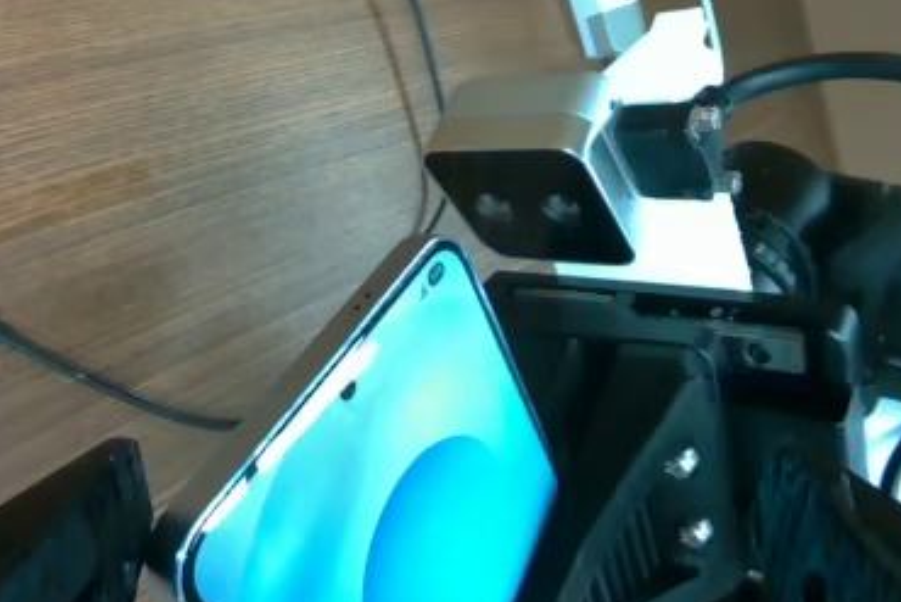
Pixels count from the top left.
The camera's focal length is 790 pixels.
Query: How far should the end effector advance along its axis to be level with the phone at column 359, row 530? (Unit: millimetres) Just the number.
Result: 12
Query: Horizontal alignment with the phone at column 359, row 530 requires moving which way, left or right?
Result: left
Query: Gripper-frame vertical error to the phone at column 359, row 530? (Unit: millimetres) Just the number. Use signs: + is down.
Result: 22
